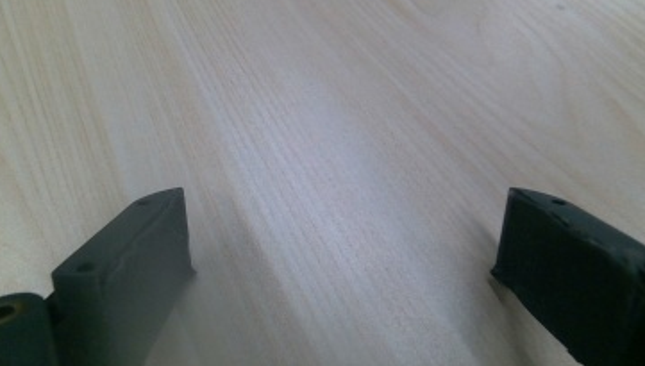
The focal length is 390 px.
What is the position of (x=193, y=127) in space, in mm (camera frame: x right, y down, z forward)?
(-41, -18, 124)

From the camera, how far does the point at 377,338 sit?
0.307 feet

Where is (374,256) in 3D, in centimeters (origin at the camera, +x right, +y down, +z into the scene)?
(1.4, 2.0, 10.4)

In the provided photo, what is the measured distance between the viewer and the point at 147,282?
70 millimetres

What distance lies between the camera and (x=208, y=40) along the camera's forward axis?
0.144 m

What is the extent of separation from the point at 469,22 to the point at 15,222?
0.166 metres

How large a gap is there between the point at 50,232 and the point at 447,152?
11.8 centimetres

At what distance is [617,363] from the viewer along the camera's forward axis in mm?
62

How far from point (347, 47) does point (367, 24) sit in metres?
0.015

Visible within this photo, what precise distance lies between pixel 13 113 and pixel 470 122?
15.1 centimetres

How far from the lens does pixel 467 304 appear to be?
0.098 m

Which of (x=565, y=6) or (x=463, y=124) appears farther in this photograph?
(x=565, y=6)

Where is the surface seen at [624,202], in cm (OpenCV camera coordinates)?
(8.6, 0.6, 11.3)

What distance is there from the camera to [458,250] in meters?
0.105

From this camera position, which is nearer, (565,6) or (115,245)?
(115,245)

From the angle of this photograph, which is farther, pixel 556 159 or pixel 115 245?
pixel 556 159

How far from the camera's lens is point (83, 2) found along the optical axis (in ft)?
0.504

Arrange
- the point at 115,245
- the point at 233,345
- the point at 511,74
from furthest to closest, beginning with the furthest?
the point at 511,74
the point at 233,345
the point at 115,245

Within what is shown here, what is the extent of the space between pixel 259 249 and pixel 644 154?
11.9 cm

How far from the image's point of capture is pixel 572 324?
7.0 cm

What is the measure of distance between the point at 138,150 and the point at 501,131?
11.4 cm

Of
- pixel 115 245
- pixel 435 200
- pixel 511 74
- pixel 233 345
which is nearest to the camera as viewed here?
pixel 115 245

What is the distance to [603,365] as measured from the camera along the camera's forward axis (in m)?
0.064
